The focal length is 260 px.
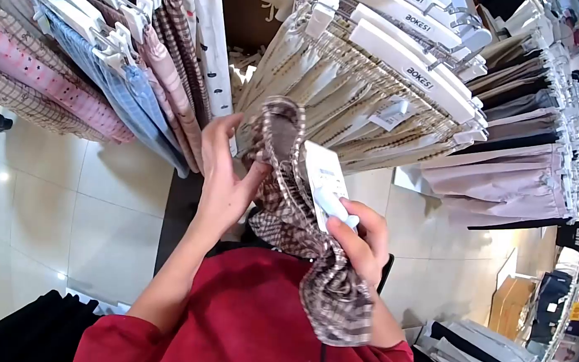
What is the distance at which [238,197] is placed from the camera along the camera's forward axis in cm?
28.5

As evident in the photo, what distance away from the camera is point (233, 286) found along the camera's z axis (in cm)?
37.1

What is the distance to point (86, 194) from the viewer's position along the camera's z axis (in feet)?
3.779

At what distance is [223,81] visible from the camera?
509 millimetres

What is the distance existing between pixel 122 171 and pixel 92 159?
311 mm

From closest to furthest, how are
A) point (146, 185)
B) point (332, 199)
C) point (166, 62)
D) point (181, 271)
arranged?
point (332, 199) → point (166, 62) → point (181, 271) → point (146, 185)

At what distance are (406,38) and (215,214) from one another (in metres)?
0.313

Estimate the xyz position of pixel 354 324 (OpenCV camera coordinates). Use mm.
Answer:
(66, 131, 204)

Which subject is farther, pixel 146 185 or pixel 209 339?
pixel 146 185

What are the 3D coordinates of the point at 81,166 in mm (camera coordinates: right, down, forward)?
(-1261, -69, 1183)

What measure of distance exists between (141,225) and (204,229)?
3.858 ft

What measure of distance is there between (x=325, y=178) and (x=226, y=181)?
11.3 cm

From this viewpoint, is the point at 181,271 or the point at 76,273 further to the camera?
the point at 76,273

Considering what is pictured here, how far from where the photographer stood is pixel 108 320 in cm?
24.1

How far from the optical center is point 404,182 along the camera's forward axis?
1.749 meters

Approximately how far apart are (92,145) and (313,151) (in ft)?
5.076

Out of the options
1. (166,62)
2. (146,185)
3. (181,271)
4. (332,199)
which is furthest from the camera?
(146,185)

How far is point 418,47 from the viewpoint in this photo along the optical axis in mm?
257

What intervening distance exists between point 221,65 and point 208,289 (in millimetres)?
412

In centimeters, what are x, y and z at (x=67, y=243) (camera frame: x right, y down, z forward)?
(-139.2, 45.2, 114.8)

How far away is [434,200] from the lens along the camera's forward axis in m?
1.811

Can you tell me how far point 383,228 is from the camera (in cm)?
22.7

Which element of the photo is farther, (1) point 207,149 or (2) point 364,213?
(1) point 207,149
